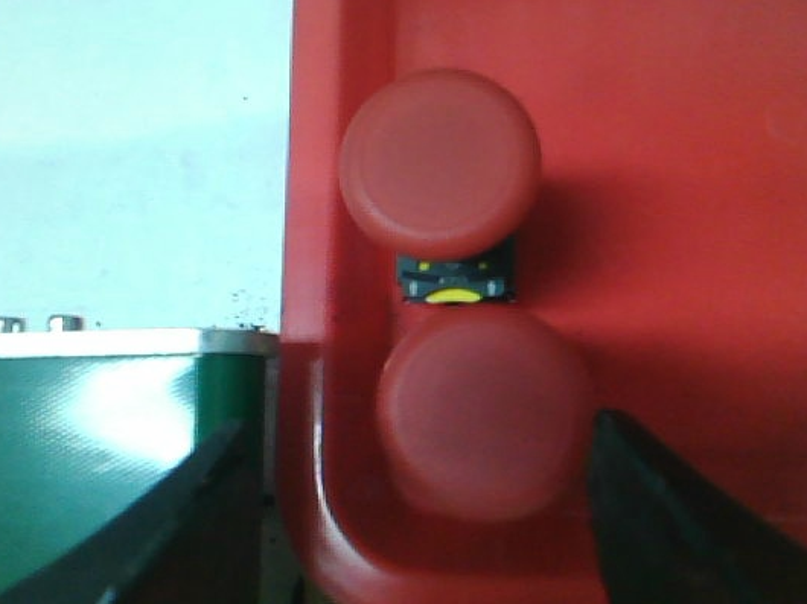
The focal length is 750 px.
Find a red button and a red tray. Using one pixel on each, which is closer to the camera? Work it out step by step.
Red button: pixel (440, 151), depth ≈ 14.4 cm
Red tray: pixel (707, 75), depth ≈ 22.0 cm
Compare the depths: 14.4 < 22.0
Closer to the camera: red button
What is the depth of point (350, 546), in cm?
17.4
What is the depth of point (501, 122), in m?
0.143
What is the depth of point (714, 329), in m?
0.204
